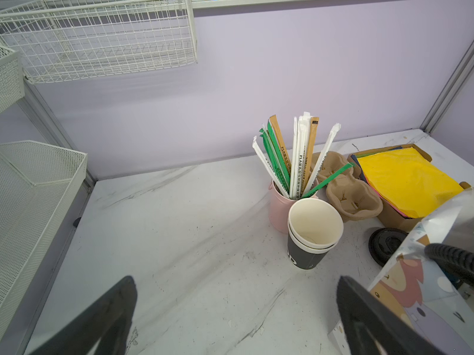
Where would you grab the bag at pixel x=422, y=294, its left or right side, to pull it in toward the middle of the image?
left
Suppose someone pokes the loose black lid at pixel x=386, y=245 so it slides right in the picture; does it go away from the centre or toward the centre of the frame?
away from the centre
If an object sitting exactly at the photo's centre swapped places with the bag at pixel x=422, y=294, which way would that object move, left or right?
right
